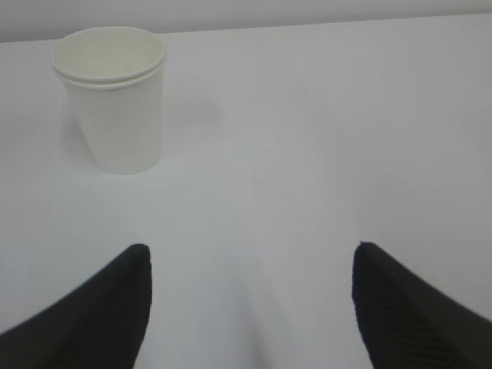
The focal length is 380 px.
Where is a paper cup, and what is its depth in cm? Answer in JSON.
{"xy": [114, 101], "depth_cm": 23.5}
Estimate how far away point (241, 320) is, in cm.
20.9
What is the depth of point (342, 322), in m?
0.212
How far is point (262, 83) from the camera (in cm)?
40.1
